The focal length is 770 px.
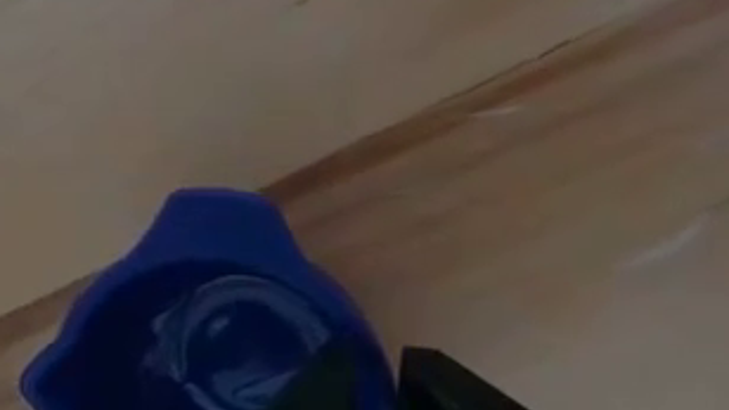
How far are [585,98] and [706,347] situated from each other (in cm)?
4.4

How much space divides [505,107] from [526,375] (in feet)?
0.15

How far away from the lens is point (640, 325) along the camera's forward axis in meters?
0.12

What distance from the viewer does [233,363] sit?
12.3 cm

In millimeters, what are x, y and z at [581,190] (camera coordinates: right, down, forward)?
(33, -2, 120)

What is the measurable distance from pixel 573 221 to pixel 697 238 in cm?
1.8

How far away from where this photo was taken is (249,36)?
0.12m

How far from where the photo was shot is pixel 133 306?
11.8 cm

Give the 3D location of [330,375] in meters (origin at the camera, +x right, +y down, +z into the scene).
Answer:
(-0.004, 0.020, 0.090)

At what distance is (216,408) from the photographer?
0.12m

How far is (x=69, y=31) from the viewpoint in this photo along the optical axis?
0.405 ft

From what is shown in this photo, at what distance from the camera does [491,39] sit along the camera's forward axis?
0.381 ft

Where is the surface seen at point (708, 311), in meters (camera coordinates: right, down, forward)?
(0.053, 0.017, 0.122)

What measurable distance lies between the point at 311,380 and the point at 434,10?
0.06 m

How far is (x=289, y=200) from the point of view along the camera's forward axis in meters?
0.13

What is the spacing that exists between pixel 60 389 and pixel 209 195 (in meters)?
0.04

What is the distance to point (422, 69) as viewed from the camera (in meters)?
0.12

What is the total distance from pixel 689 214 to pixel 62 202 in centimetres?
10.3
